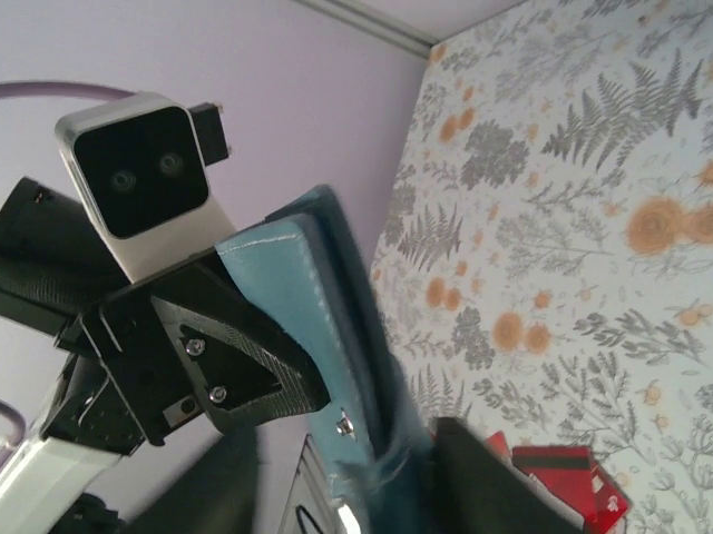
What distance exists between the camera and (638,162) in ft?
1.328

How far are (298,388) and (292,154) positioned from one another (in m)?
0.691

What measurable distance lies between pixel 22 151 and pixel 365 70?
1.742 ft

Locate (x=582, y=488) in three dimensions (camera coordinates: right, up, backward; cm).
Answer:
(17.9, -17.6, -38.0)

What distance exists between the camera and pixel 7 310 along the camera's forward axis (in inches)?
8.78

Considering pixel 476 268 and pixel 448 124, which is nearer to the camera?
pixel 476 268

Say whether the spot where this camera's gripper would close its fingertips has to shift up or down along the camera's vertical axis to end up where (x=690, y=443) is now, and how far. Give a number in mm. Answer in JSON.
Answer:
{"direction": "down", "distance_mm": 84}

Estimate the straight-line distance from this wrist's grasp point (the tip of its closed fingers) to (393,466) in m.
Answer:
0.012

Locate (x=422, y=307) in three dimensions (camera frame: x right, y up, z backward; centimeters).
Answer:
(8.8, -5.5, -64.8)

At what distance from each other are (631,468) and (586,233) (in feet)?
0.648

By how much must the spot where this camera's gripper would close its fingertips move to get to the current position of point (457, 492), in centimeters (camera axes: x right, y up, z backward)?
(1.6, 0.1, 2.3)

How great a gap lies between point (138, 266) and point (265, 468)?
0.807 meters

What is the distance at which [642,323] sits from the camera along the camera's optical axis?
1.219 feet

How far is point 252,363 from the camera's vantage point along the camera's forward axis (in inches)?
6.98

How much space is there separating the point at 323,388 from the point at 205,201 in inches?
3.92

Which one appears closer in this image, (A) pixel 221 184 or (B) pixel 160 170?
(B) pixel 160 170

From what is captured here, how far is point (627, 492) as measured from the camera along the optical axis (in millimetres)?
352

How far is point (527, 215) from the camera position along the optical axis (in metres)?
0.508

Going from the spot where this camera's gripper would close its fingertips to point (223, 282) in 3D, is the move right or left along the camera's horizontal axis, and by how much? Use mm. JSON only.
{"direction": "left", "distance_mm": 45}

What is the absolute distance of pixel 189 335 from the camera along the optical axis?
170 mm

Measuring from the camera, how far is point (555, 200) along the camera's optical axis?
479mm

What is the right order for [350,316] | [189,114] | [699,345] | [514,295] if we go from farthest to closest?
[514,295] > [699,345] > [189,114] > [350,316]

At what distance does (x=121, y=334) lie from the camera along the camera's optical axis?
17.2 centimetres

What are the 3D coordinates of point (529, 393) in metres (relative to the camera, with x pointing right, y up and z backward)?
(0.163, -0.120, -0.454)

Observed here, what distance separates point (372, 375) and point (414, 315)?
0.577m

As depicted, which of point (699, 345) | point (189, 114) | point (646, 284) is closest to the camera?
point (189, 114)

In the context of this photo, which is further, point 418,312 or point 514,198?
point 418,312
